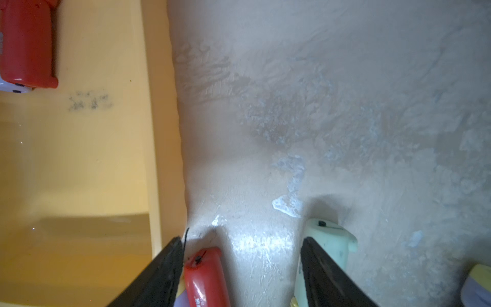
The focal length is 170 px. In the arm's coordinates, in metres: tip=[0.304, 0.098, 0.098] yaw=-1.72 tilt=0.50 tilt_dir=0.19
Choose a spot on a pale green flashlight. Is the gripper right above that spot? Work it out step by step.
Pale green flashlight: pixel (329, 239)
Going straight down, the gripper lands at: (258, 205)
Error right in the picture: about 0.060 m
Error up in the picture: about -0.013 m
Picture right, in the arm's axes = (cos(yaw), sin(yaw)) = (cos(-1.72), sin(-1.72)) = (-0.149, -0.989)
Picture up, in the arm's axes = (-sin(yaw), cos(yaw)) = (0.989, -0.149)
Move = error right * picture right + error up * picture up = 0.060 * (-0.149, -0.989) + (-0.013) * (0.989, -0.149) = (-0.022, -0.057) m
Target = tip + move = (0.304, 0.098) + (-0.022, -0.057) = (0.282, 0.041) m
Distance to move = sqrt((-0.022)^2 + (-0.057)^2) = 0.061 m
Lined up (within 0.02 m)? 0.061 >= 0.02, so no
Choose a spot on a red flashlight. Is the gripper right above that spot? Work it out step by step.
Red flashlight: pixel (205, 276)
Going straight down, the gripper lands at: (258, 205)
Error right in the picture: about -0.045 m
Error up in the picture: about -0.054 m
Picture right, in the arm's axes = (cos(yaw), sin(yaw)) = (cos(-1.72), sin(-1.72)) = (-0.149, -0.989)
Picture up, in the arm's axes = (-sin(yaw), cos(yaw)) = (0.989, -0.149)
Move = error right * picture right + error up * picture up = -0.045 * (-0.149, -0.989) + (-0.054) * (0.989, -0.149) = (-0.047, 0.053) m
Target = tip + move = (0.304, 0.098) + (-0.047, 0.053) = (0.257, 0.151) m
Distance to move = sqrt((-0.047)^2 + 0.053^2) = 0.071 m
Lined up (within 0.02 m)? 0.071 >= 0.02, so no
